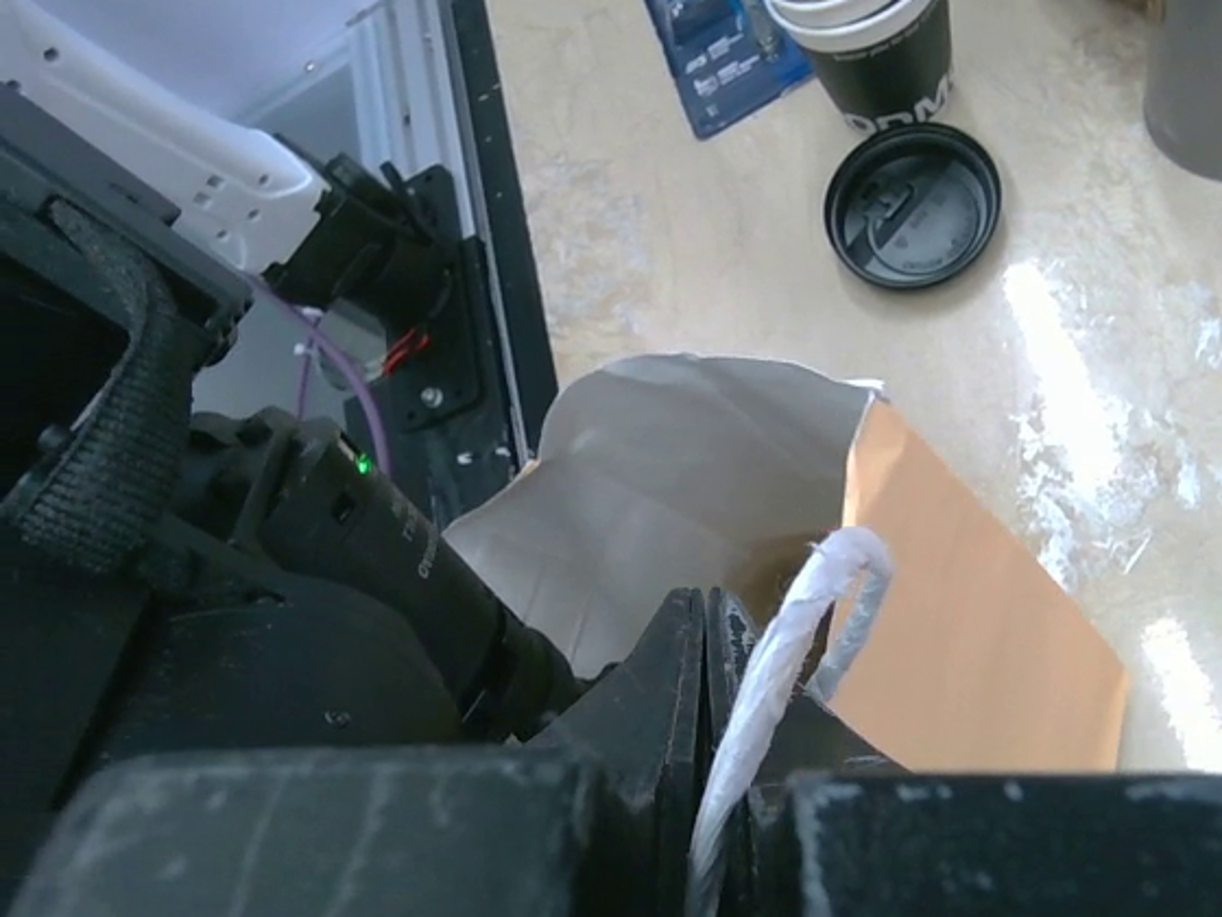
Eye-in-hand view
How far does the cup @ <880, 64> lie from the point of view of this shot? Roughly is fine. Don't use digits.
=> forty-two centimetres
how wide would u say the black lid is
Roughly is fine. Don't use digits.
=> nine centimetres
